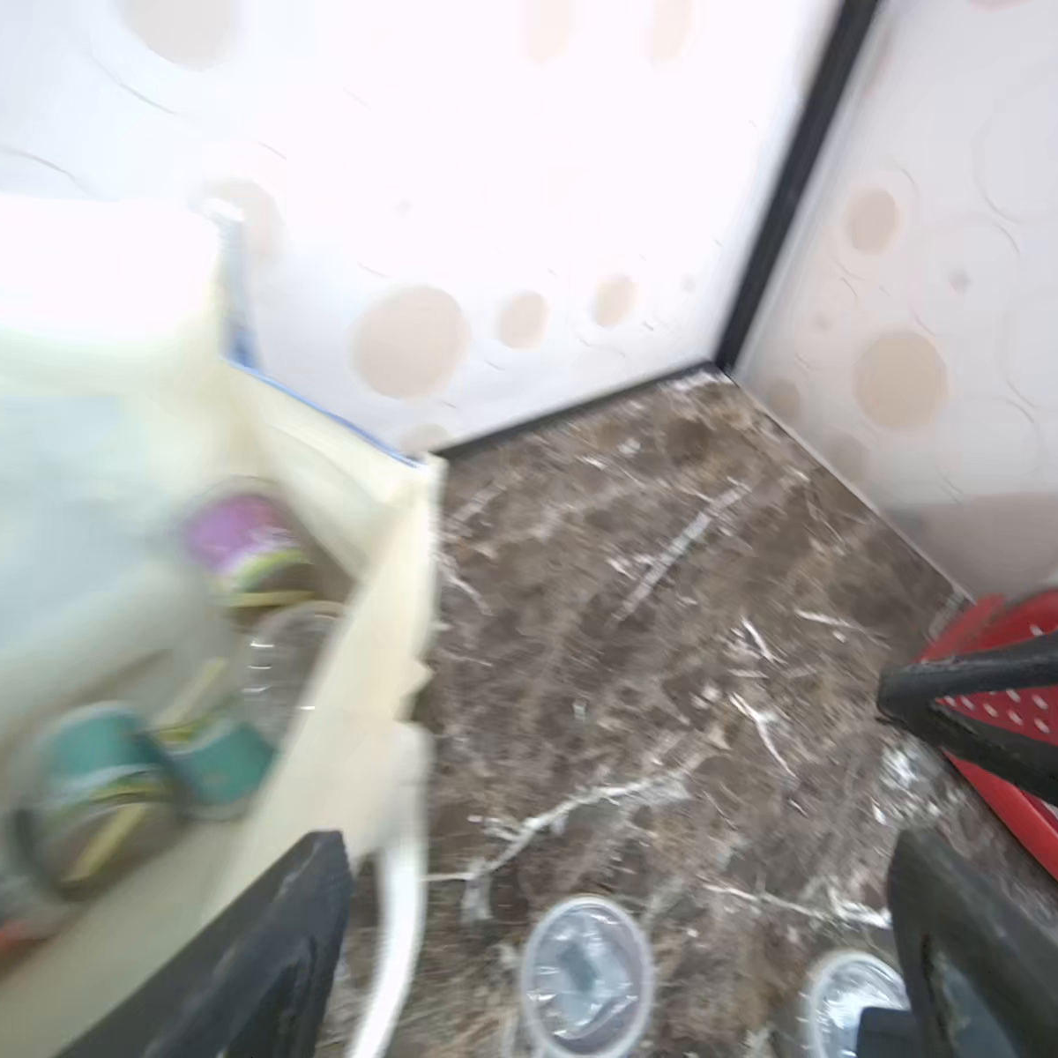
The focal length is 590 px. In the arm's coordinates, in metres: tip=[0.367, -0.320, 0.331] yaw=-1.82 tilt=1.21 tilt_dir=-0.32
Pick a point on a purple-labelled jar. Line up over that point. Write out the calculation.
Purple-labelled jar: pixel (237, 539)
Where the gripper would land: (508, 1028)
Error right in the picture: about -0.188 m
Error up in the picture: about 0.201 m
Picture right, in the arm's axes = (cos(yaw), sin(yaw)) = (cos(-1.82), sin(-1.82)) = (-0.247, -0.969)
Picture up, in the arm's axes = (-sin(yaw), cos(yaw)) = (0.969, -0.247)
Move = error right * picture right + error up * picture up = -0.188 * (-0.247, -0.969) + 0.201 * (0.969, -0.247) = (0.241, 0.133) m
Target = tip + move = (0.367, -0.320) + (0.241, 0.133) = (0.608, -0.187) m
Length of the move = sqrt(0.241^2 + 0.133^2) = 0.275 m
Lined up before the move (within 0.02 m)? 0.275 >= 0.02, so no
